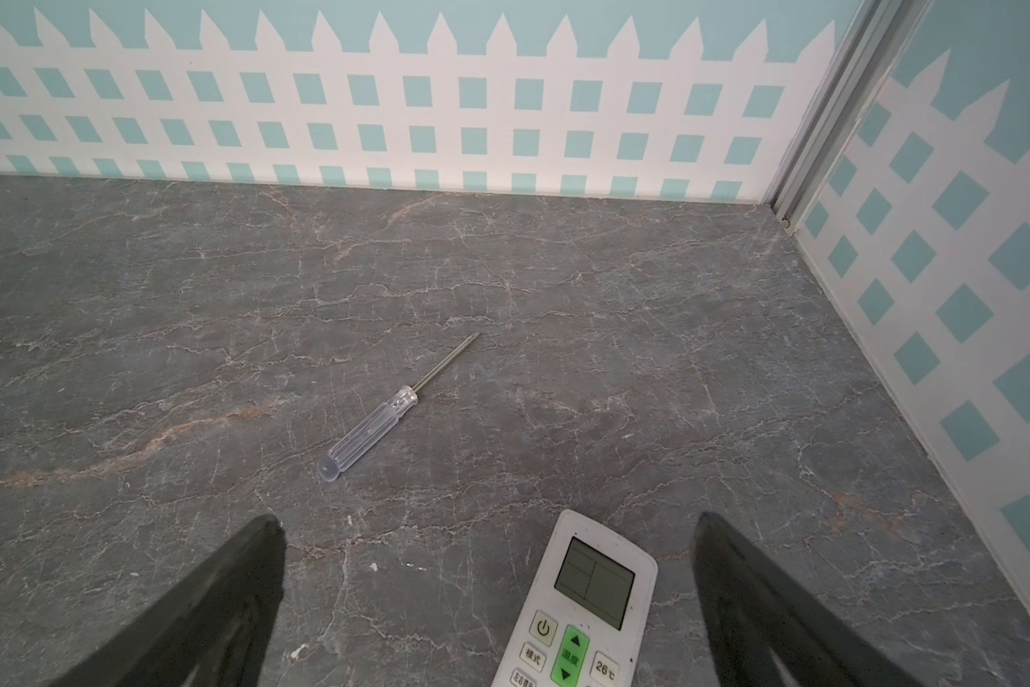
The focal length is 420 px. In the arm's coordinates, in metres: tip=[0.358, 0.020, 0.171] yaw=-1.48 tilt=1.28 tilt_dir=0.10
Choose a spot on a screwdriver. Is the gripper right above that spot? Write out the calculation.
Screwdriver: pixel (374, 429)
Where the gripper would land: (486, 671)
Offset right in the image: about -0.074 m
Offset up in the image: about 0.115 m
Image right, in the arm's axes = (cos(yaw), sin(yaw)) = (cos(-1.48), sin(-1.48)) = (0.091, -0.996)
Image up, in the arm's axes = (-sin(yaw), cos(yaw)) = (0.996, 0.091)
Move = offset right * image right + offset up * image up = -0.074 * (0.091, -0.996) + 0.115 * (0.996, 0.091) = (0.108, 0.084) m
New position = tip + move = (0.358, 0.020) + (0.108, 0.084) = (0.466, 0.104) m
Length of the move = sqrt(0.108^2 + 0.084^2) = 0.137 m
Lined up (within 0.02 m)? 0.137 >= 0.02, so no
